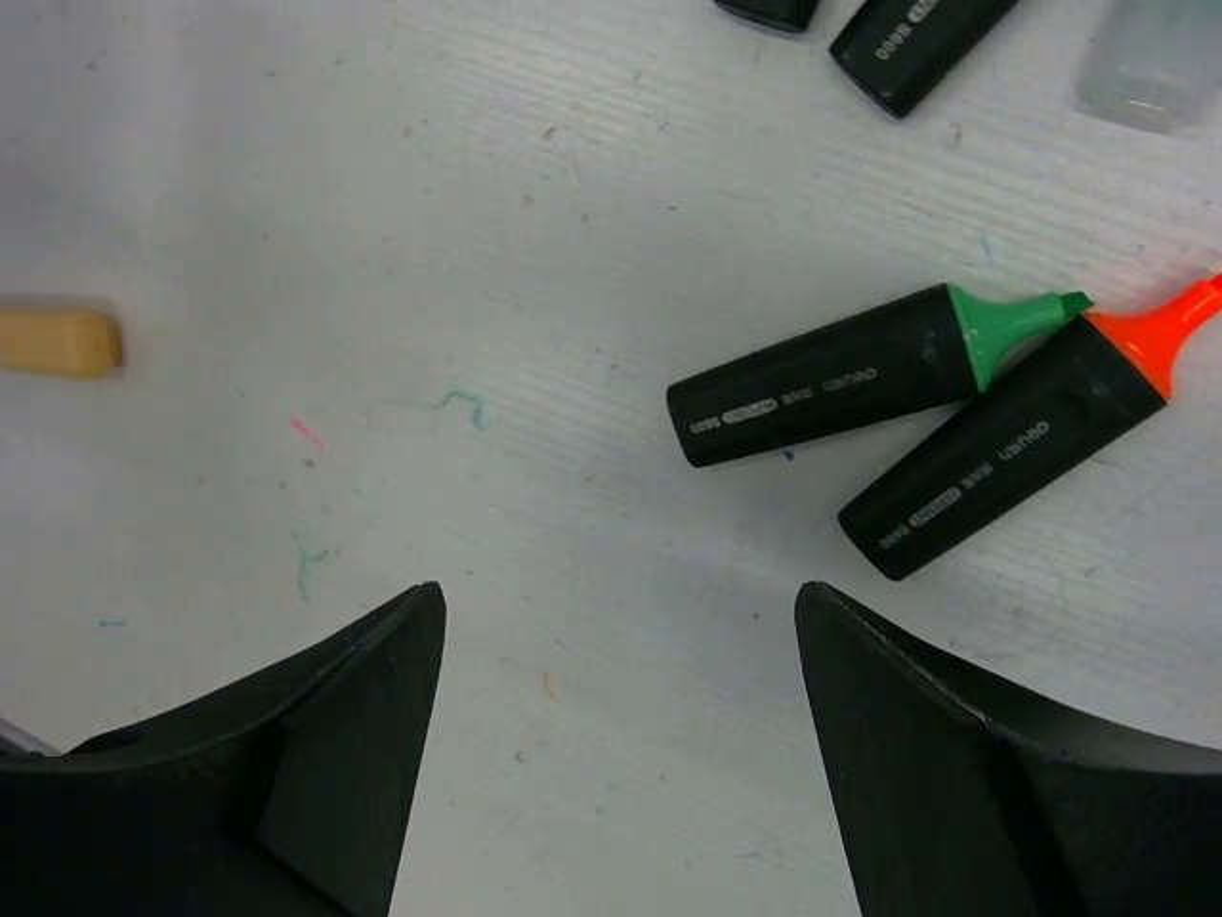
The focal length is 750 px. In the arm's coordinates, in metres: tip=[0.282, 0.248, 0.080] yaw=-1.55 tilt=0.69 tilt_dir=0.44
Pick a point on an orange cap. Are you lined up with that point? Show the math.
Orange cap: pixel (1152, 339)
Where the gripper would land if lowered vertically: (699, 476)
Gap right in the picture ≈ 0.102 m
Gap up in the picture ≈ 0.041 m
Picture right, in the arm's axes = (cos(yaw), sin(yaw)) = (cos(-1.55), sin(-1.55)) = (0.021, -1.000)
Picture up, in the arm's axes = (-sin(yaw), cos(yaw)) = (1.000, 0.021)
Move = gap right × picture right + gap up × picture up = 0.102 × (0.021, -1.000) + 0.041 × (1.000, 0.021) = (0.043, -0.101) m
New position = tip + move = (0.282, 0.248) + (0.043, -0.101) = (0.325, 0.147) m
Length of the move = √(0.043² + (-0.101)²) = 0.110 m
Lined up (within 0.02 m)? 0.110 ≥ 0.02, so no
